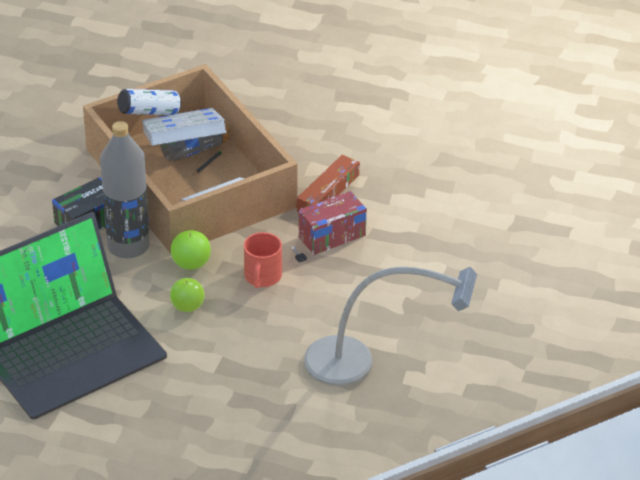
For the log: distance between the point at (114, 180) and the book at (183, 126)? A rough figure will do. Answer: About 23 centimetres
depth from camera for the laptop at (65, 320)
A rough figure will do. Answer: About 388 centimetres
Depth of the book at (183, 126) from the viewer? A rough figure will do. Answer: About 405 centimetres
